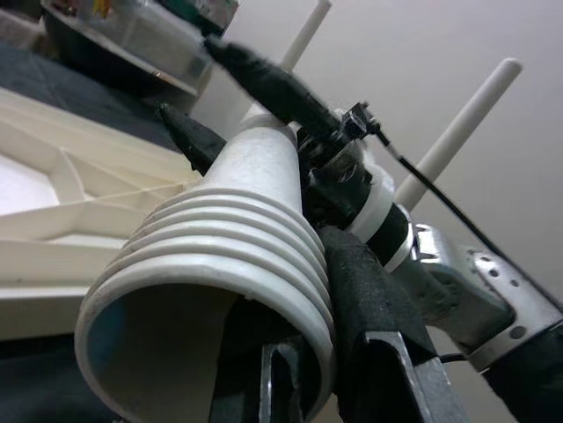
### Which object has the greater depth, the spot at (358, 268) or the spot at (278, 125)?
The spot at (278, 125)

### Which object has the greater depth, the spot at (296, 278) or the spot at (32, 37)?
The spot at (32, 37)

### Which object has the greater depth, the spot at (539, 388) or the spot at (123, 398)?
The spot at (539, 388)

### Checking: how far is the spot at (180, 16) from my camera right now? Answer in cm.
94.4 centimeters

